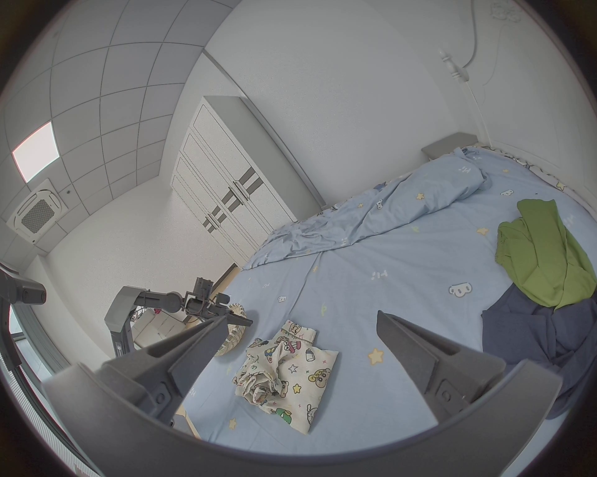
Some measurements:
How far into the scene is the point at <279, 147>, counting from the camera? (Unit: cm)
About 163.2 centimeters.
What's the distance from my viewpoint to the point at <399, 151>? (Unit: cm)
About 120.2 centimeters.
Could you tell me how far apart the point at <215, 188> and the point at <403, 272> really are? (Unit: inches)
About 74.8 inches.
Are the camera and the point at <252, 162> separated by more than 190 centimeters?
No.
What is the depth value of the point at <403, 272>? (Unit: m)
About 0.400 meters.
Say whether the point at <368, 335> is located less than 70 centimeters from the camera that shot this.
Yes.
